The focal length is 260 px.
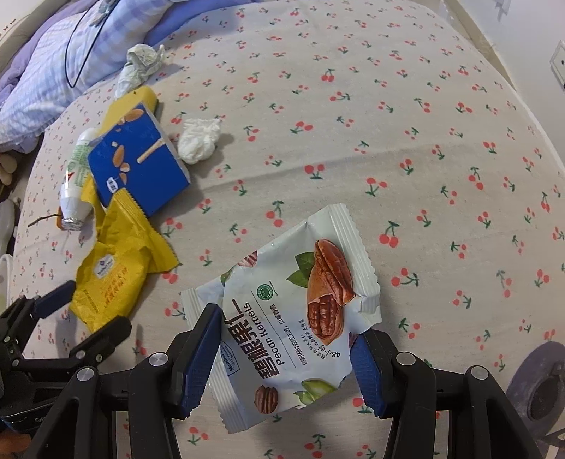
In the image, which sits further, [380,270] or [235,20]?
[235,20]

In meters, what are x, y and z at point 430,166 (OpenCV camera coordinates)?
(0.109, -0.053, 0.170)

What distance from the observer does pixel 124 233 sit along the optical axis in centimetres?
17.8

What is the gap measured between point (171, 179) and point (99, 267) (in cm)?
9.7

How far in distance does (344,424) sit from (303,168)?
0.178m

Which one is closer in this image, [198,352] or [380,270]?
[198,352]

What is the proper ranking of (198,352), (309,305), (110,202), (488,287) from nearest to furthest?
(198,352) → (309,305) → (488,287) → (110,202)

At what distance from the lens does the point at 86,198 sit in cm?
18.1

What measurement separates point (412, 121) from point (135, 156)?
229 mm

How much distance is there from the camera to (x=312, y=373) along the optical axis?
9.1 centimetres

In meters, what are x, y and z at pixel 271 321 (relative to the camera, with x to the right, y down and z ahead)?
(-0.005, 0.030, 0.093)

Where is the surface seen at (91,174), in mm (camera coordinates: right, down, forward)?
(-177, -58, 190)

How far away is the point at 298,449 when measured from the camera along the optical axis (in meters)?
0.129

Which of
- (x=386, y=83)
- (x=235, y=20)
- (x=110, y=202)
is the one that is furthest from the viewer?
(x=235, y=20)

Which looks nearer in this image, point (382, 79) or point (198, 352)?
point (198, 352)

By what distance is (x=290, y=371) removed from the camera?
92 millimetres

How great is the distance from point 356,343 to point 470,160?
177 millimetres

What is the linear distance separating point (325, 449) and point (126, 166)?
0.833ft

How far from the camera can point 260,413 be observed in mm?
92

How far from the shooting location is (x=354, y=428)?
12.8 cm

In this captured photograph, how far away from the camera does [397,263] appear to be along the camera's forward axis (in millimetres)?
156

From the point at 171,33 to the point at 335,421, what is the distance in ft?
1.712

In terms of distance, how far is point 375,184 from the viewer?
175 mm
